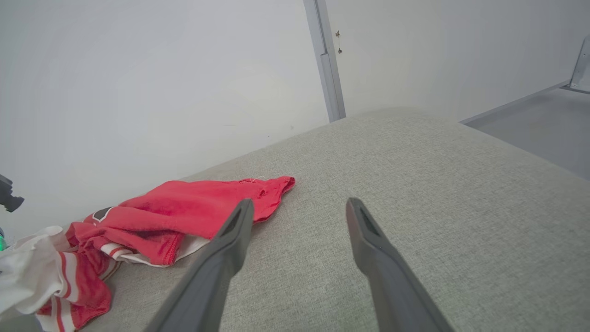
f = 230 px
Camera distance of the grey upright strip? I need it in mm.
584 mm.

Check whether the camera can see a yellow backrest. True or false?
False.

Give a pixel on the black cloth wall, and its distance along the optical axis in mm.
I can't see the black cloth wall here.

